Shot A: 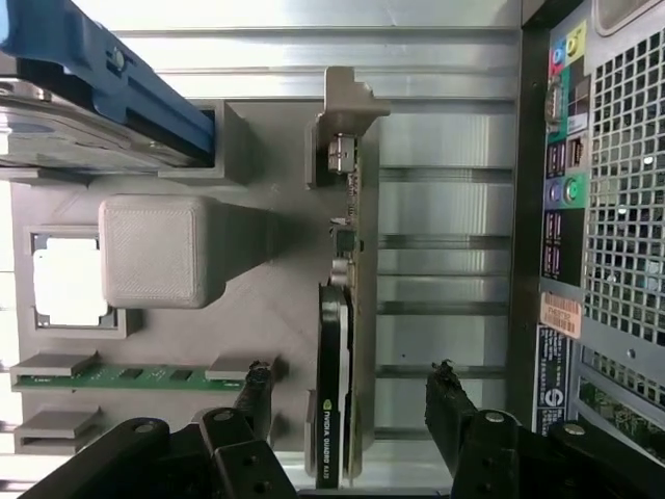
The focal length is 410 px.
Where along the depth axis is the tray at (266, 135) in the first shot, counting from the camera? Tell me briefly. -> Looks like 0.237 meters.
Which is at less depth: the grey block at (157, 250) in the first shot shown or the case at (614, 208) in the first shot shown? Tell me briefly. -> the grey block
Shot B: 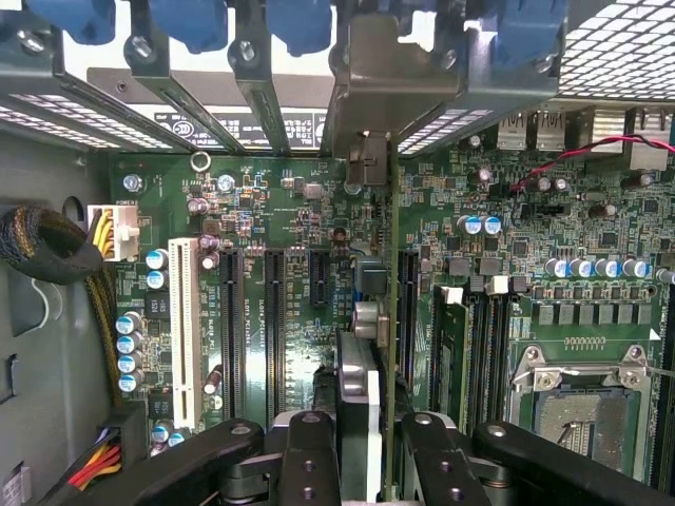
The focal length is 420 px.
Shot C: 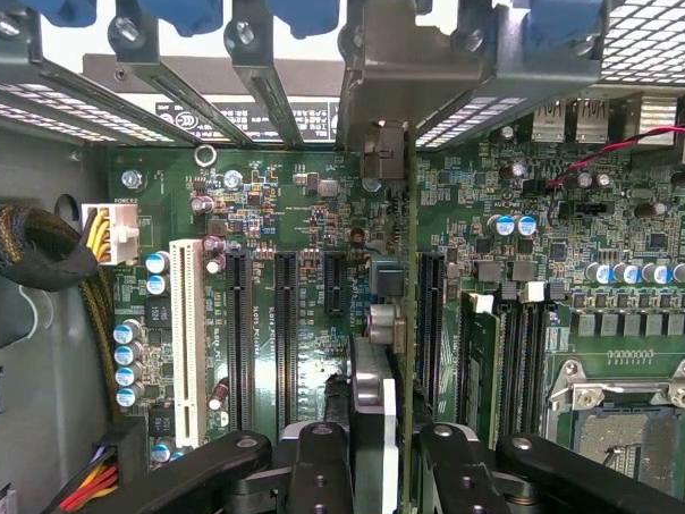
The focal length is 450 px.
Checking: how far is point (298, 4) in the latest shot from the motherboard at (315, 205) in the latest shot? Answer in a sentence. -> My estimate is 0.122 meters.
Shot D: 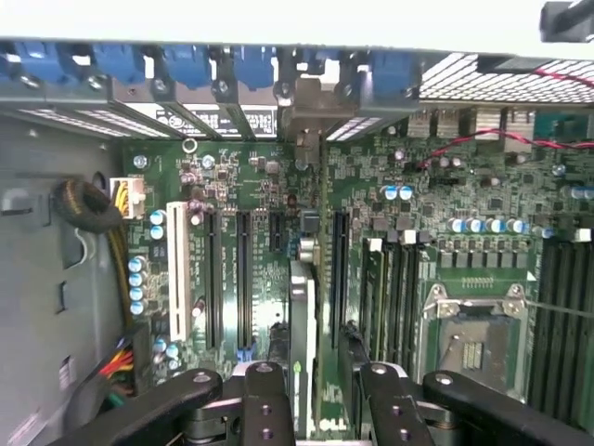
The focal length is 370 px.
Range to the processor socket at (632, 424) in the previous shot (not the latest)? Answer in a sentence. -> It's 0.203 meters away.
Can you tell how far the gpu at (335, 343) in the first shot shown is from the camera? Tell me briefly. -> 0.166 meters.
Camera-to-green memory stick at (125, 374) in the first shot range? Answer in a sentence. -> That's 0.233 meters.
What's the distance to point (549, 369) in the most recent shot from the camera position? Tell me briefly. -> Roughly 0.255 meters.
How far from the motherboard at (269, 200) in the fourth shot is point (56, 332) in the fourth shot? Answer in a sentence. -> I'd say 0.133 meters.
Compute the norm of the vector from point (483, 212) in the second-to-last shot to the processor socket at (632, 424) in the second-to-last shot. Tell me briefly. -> About 0.122 meters apart.
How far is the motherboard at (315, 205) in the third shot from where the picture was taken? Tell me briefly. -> Roughly 0.190 meters.
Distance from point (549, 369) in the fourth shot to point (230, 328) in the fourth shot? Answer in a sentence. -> The distance is about 0.226 meters.
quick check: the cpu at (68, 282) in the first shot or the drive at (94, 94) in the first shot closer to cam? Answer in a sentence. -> It's the drive.
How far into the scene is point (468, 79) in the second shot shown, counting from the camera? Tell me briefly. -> 0.086 meters or so.
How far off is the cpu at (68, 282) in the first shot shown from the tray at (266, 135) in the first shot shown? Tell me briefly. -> Straight line: 0.139 meters.
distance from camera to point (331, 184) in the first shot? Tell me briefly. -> Somewhere near 0.233 meters.
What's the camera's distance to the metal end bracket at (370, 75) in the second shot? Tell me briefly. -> 0.086 meters from the camera.
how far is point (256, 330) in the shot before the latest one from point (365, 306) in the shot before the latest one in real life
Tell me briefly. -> approx 0.048 meters
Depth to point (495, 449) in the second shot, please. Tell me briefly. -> 0.092 meters.
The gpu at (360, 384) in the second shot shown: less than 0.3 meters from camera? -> Yes
